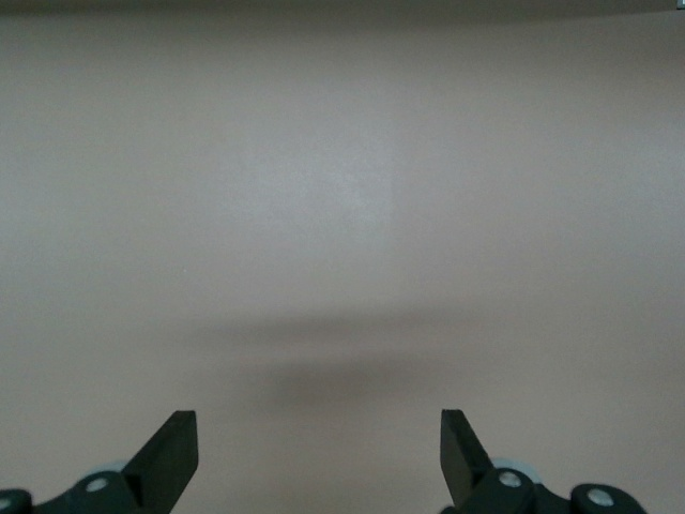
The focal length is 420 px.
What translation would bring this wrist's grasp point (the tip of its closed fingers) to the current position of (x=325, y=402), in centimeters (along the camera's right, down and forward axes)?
(-1.6, 12.2, 37.8)

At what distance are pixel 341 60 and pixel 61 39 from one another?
1.141ft

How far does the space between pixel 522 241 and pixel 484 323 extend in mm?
119

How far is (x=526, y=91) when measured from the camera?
53.2 centimetres

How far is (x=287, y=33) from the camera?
0.518 m

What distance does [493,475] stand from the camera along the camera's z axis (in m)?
0.107

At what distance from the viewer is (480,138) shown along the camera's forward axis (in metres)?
0.533

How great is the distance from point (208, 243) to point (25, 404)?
0.315 metres

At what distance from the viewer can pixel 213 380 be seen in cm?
53.6

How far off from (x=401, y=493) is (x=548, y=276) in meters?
0.348

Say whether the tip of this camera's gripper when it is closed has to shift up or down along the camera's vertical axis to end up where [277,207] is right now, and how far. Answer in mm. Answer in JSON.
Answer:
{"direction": "up", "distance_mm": 132}

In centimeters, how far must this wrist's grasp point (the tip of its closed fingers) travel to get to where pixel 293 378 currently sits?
39.0

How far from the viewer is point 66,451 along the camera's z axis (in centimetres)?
53.4

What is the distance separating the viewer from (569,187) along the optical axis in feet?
1.770

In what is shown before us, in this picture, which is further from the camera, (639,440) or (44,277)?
(639,440)

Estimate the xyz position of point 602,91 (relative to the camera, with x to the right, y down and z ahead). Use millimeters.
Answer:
(333, -221, 535)

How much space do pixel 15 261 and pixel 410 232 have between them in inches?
19.81

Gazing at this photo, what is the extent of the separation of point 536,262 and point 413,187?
0.624 ft

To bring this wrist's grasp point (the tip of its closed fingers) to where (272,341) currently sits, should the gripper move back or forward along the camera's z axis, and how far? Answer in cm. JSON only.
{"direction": "forward", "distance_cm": 37.2}

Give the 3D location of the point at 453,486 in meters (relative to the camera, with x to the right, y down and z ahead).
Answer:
(0.035, 0.072, 0.132)

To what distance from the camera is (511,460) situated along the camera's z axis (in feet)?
1.817

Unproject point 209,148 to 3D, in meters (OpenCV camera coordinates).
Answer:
(-0.172, -0.143, 0.522)

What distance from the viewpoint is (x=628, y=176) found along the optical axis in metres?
0.541
